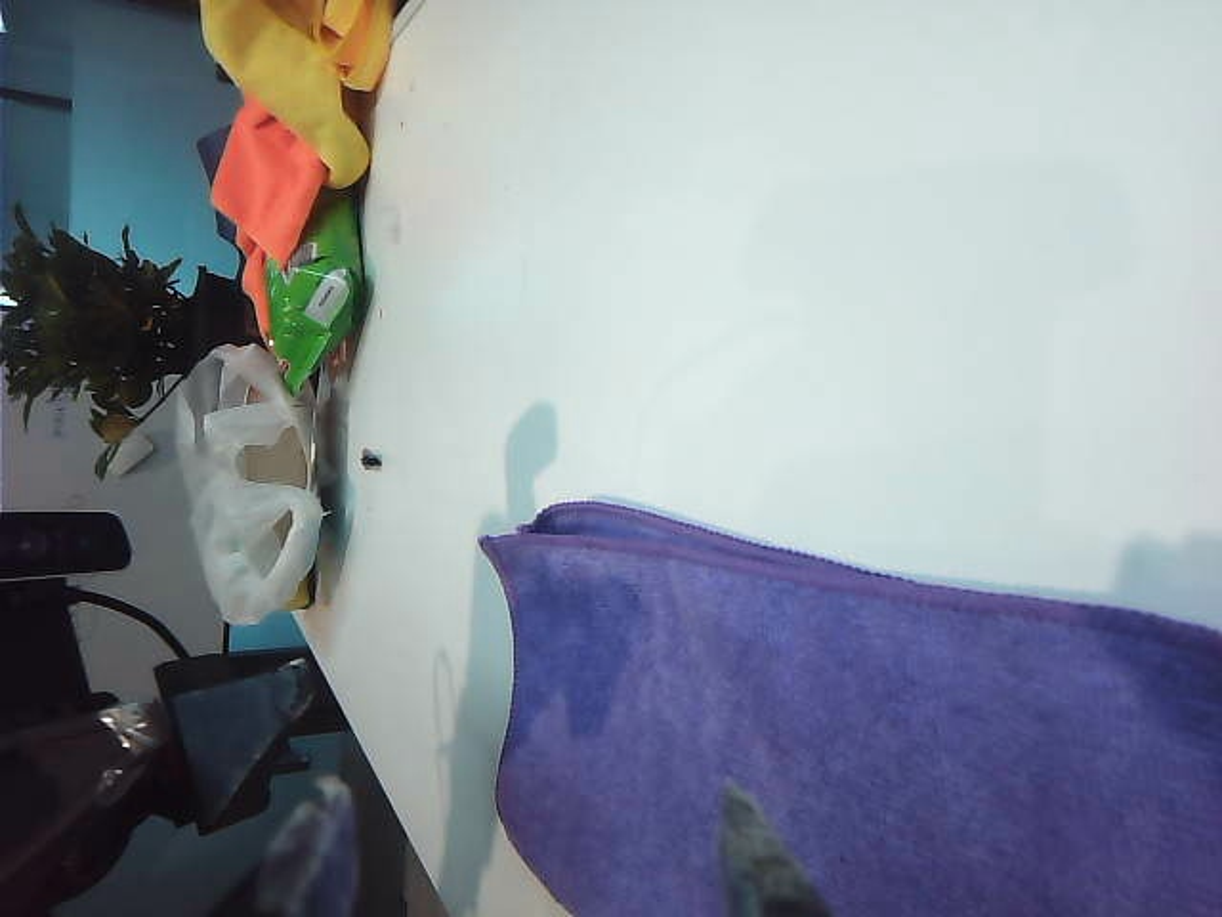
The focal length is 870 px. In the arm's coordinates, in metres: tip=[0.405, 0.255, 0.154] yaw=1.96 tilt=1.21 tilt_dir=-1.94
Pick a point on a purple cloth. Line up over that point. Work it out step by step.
Purple cloth: at (951, 753)
Where the gripper would land: (1165, 737)
Gap right in the image ≈ -0.047 m
Gap up in the image ≈ -0.011 m
Image right, in the arm's axes = (cos(yaw), sin(yaw)) = (cos(1.96), sin(1.96)) = (-0.379, 0.925)
Image up, in the arm's axes = (-sin(yaw), cos(yaw)) = (-0.925, -0.379)
Move = gap right · image right + gap up · image up = -0.047 · (-0.379, 0.925) + (-0.011) · (-0.925, -0.379) = (0.028, -0.039) m
New position = tip + move = (0.405, 0.255) + (0.028, -0.039) = (0.433, 0.216) m
Distance to move = √(0.028² + (-0.039)²) = 0.048 m
Lined up to begin with (within 0.02 m)? 0.048 ≥ 0.02, so no
